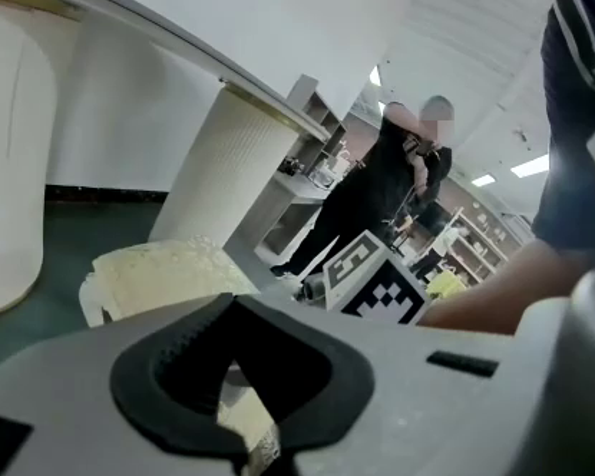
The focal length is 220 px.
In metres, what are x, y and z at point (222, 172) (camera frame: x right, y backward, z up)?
(-0.203, -0.559, 0.180)

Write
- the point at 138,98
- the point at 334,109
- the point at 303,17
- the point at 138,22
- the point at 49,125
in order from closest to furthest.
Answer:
the point at 138,22 < the point at 49,125 < the point at 138,98 < the point at 303,17 < the point at 334,109

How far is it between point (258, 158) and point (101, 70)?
614 millimetres

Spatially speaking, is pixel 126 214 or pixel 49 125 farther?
pixel 126 214

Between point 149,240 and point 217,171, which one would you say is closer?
point 217,171

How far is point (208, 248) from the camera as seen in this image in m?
0.413

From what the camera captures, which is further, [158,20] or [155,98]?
[155,98]

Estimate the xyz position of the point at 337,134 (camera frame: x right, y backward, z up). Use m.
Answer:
(0.373, -1.741, 0.858)

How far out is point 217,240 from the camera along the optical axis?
0.740 m

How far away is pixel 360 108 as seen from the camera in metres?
5.076

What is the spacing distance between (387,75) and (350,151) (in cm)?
241.6

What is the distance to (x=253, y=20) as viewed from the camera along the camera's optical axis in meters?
0.624

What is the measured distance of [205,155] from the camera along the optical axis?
21.16 inches

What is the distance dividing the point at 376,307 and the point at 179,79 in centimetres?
93.5

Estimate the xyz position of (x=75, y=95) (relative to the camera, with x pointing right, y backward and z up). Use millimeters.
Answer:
(-687, -354, 433)

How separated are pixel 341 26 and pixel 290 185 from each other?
1099mm

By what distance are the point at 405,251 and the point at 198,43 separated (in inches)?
236.05

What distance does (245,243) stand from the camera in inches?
52.12

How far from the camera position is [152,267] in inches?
11.45

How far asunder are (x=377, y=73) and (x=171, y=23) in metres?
3.558

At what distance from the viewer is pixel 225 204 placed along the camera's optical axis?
63.4cm

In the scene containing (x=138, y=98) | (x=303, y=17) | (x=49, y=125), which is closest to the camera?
(x=49, y=125)

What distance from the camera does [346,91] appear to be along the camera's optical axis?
1605 millimetres
